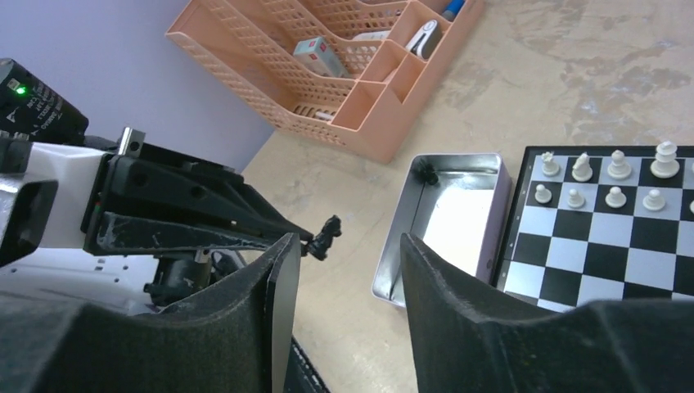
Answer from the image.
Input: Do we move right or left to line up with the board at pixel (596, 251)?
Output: Easy: right.
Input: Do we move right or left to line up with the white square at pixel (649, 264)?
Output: Easy: right.
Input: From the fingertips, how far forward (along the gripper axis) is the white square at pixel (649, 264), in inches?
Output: The white square at pixel (649, 264) is 2.6 inches ahead.
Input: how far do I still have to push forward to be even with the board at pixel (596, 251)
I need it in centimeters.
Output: 8.8 centimeters along the approach axis.
